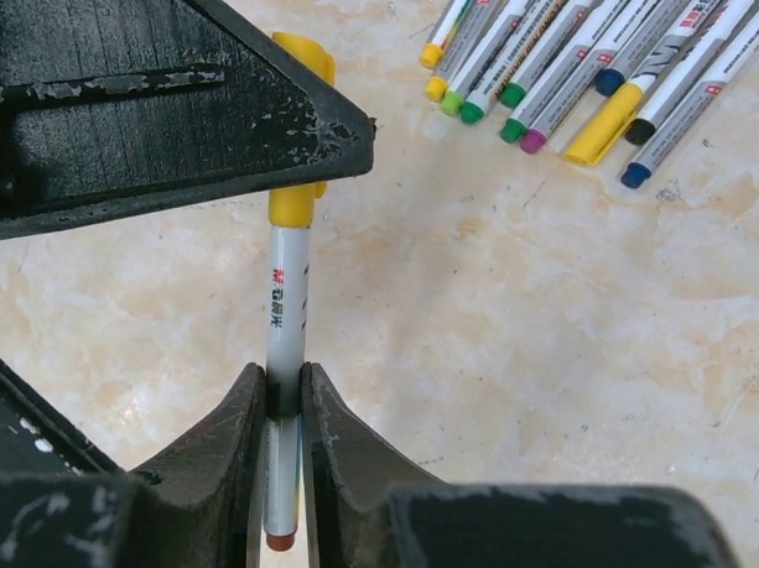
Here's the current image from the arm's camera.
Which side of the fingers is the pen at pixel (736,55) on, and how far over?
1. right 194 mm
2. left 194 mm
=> 1
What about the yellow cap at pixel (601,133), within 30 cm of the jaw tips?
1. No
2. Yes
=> 2
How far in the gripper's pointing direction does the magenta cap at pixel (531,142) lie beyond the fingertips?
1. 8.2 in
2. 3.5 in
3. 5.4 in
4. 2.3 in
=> 3
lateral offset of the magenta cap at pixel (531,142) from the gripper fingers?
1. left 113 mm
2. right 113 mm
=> 2
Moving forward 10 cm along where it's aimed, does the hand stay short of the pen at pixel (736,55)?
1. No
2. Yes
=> 2
